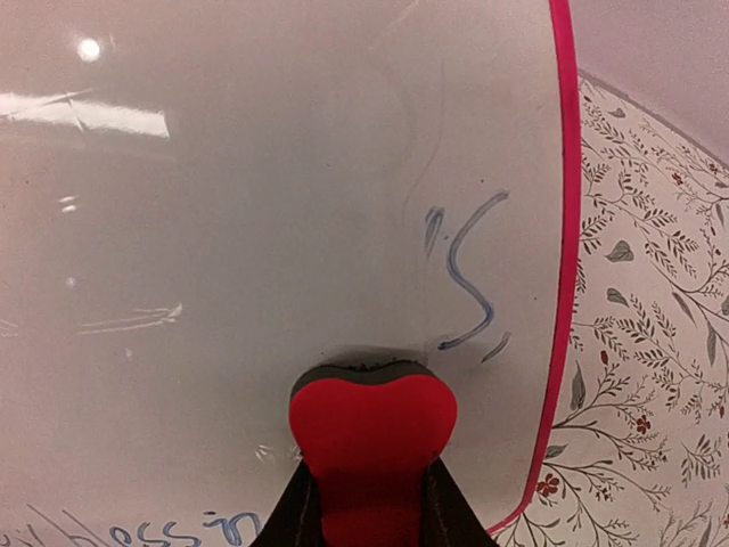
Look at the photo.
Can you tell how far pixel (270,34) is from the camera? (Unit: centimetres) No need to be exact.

Approx. 6 cm

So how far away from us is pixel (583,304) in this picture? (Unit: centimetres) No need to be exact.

Approx. 25 cm

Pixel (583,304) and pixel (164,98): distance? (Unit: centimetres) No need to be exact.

Approx. 27 cm

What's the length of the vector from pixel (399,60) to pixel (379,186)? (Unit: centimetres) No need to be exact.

Approx. 3 cm

